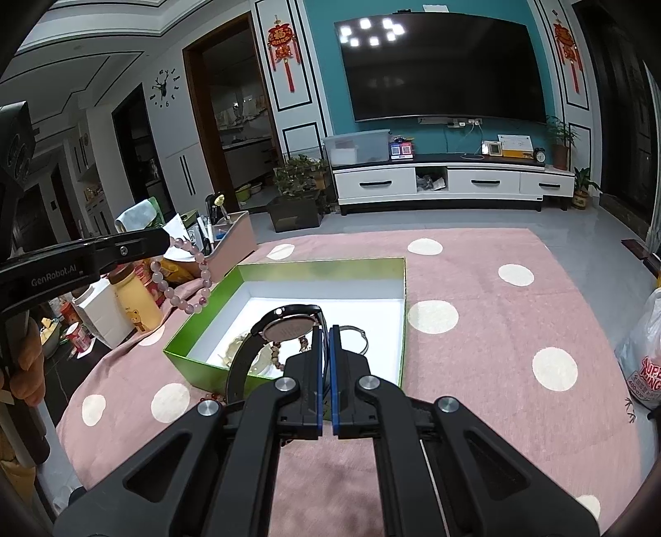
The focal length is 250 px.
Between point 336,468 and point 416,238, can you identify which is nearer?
point 336,468

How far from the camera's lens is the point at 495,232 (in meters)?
0.469

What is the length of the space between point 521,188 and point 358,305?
187.7 centimetres

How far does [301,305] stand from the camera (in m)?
0.127

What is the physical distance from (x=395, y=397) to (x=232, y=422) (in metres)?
0.053

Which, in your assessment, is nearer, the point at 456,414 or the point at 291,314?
the point at 456,414

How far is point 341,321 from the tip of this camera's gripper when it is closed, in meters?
0.231

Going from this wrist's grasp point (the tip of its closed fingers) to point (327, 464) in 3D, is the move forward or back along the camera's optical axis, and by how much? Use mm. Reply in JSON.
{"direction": "forward", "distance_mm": 58}

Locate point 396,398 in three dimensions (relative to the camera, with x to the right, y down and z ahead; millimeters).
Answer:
(22, 41, 70)

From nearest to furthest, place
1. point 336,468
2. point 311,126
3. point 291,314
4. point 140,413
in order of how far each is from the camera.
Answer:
point 291,314
point 336,468
point 140,413
point 311,126

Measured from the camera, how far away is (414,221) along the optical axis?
167.4cm

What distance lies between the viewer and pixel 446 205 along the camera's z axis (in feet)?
5.674

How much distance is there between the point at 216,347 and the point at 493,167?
75.90 inches

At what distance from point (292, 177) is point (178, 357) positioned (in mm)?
1923

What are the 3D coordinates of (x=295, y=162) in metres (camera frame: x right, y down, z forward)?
(-0.258, -0.859, 1.923)

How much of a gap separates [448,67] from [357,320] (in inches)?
81.56

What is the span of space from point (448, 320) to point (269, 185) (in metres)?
3.864

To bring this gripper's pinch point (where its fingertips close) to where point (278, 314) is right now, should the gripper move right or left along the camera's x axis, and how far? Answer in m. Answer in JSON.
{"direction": "left", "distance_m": 0.025}

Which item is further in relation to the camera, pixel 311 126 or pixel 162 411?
pixel 311 126

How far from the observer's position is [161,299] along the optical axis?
1.637 ft

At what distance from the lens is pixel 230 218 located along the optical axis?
0.620m

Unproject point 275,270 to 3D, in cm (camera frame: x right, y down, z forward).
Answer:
(-8.1, 0.3, 39.7)

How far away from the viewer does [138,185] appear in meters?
2.952

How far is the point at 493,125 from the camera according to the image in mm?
1481

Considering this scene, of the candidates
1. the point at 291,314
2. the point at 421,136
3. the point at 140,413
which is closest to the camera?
the point at 291,314

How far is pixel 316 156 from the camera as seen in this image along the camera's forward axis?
6.712ft

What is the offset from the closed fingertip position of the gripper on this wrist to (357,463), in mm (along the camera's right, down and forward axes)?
(27, 143, 54)
